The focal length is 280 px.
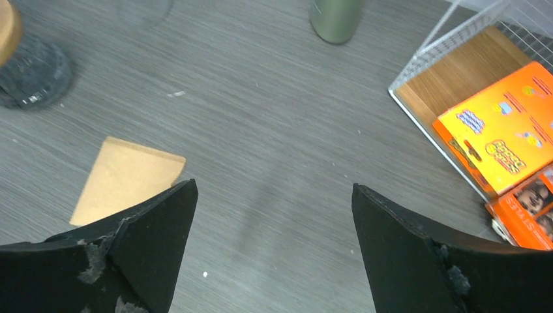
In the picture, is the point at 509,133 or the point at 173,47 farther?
the point at 173,47

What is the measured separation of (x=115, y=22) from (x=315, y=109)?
33.4 cm

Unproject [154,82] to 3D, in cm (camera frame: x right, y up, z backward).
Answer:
(-17.6, 10.6, -39.8)

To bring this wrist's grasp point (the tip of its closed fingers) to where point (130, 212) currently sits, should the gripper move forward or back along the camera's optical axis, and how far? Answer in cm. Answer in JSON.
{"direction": "back", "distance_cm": 5.0}

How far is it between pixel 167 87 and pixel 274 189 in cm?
20.9

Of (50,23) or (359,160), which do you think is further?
(50,23)

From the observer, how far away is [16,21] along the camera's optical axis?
0.305m

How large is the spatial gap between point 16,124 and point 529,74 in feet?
2.174

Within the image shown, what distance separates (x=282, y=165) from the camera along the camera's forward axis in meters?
0.362

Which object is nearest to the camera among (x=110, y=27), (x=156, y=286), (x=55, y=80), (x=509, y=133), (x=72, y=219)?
(x=156, y=286)

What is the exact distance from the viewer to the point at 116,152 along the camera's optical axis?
367 mm

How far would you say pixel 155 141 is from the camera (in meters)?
0.372

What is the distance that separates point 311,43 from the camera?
415 millimetres

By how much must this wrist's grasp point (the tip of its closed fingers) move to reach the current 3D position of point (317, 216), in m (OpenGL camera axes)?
(0.052, -0.055, -0.195)

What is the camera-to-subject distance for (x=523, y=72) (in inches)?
13.28

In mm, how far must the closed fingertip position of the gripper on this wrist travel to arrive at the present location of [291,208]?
204

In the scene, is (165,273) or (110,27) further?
(110,27)

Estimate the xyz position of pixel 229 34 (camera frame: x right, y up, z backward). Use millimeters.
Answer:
(-73, 184, -421)

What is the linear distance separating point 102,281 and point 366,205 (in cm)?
10.1

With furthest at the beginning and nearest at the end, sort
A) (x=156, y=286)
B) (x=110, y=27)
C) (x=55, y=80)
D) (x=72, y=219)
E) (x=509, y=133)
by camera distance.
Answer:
(x=110, y=27) > (x=55, y=80) > (x=72, y=219) > (x=509, y=133) > (x=156, y=286)

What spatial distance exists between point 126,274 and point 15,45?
0.360 m

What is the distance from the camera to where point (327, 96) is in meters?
0.390

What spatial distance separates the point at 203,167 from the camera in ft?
1.188

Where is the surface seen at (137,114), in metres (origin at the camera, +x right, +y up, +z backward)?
(-0.193, 0.059, -0.384)

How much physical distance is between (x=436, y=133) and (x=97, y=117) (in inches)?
17.83

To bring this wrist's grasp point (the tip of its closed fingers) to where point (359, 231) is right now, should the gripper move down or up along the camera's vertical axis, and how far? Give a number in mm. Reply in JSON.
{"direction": "down", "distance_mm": 19}

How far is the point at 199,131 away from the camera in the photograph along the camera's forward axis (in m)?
0.377
